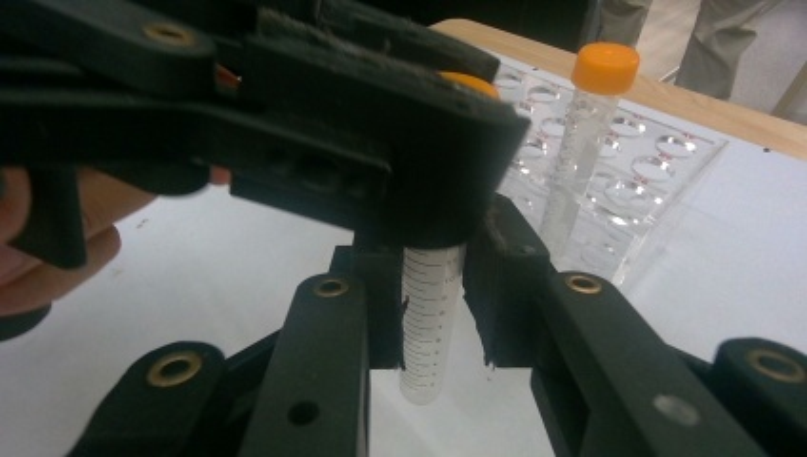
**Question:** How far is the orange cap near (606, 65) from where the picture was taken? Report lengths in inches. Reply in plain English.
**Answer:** Seen from the camera, the orange cap near (606, 65) lies at a depth of 5.5 in.

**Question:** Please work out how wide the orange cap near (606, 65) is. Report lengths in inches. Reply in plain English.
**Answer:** The width of the orange cap near (606, 65) is 0.8 in.

